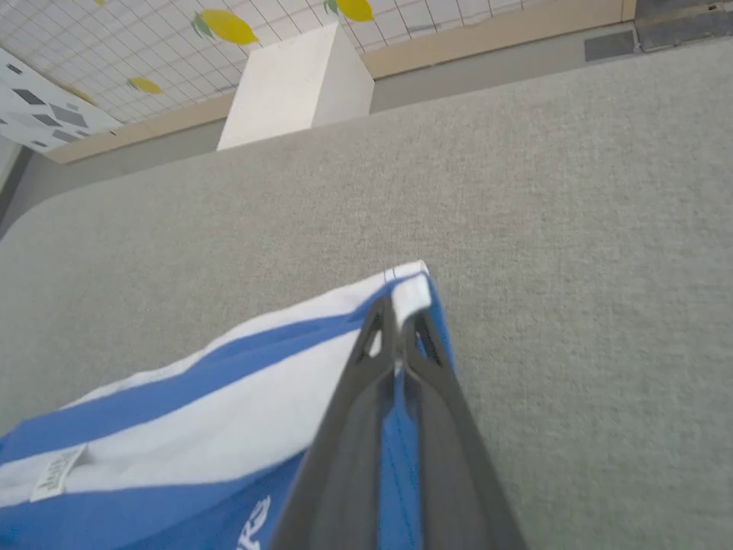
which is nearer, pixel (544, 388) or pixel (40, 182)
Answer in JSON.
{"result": "pixel (544, 388)"}
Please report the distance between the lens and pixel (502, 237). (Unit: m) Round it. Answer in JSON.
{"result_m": 0.16}
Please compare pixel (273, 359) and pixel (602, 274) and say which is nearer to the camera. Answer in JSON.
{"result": "pixel (602, 274)"}
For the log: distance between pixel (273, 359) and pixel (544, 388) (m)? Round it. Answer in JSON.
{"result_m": 0.11}
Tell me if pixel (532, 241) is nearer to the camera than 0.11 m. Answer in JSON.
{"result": false}
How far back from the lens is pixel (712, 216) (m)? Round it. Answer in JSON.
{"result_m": 0.13}
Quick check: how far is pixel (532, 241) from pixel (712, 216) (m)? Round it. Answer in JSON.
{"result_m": 0.06}
